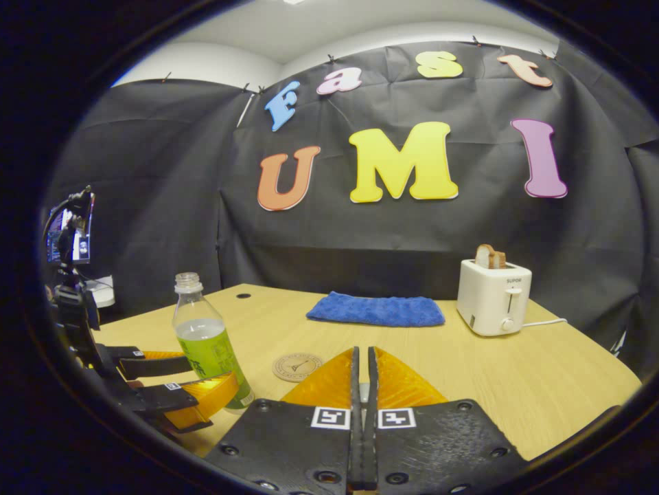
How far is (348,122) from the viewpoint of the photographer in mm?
737

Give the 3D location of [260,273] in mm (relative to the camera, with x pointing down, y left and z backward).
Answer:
(130, 313, -942)

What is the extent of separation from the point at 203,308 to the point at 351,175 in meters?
0.672

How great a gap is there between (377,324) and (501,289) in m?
0.303

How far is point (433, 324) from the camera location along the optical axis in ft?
1.477

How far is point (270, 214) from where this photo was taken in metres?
0.898

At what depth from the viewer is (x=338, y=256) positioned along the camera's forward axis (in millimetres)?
746

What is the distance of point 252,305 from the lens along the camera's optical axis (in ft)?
2.153

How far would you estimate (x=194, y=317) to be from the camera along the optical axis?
7.14 inches

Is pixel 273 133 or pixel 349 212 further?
pixel 273 133

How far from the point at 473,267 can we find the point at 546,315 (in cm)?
29.7

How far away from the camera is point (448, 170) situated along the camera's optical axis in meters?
0.551

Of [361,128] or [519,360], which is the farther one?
[361,128]

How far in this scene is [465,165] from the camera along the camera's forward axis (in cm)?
51.9

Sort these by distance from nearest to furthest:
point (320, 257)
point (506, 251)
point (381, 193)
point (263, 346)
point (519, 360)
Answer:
1. point (519, 360)
2. point (263, 346)
3. point (506, 251)
4. point (381, 193)
5. point (320, 257)

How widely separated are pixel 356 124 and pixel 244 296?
83.6 cm

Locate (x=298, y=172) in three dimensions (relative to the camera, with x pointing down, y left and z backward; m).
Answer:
(-0.343, 0.134, -0.845)

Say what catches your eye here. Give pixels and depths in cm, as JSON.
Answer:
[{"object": "coaster", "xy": [297, 366], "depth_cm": 32.6}]
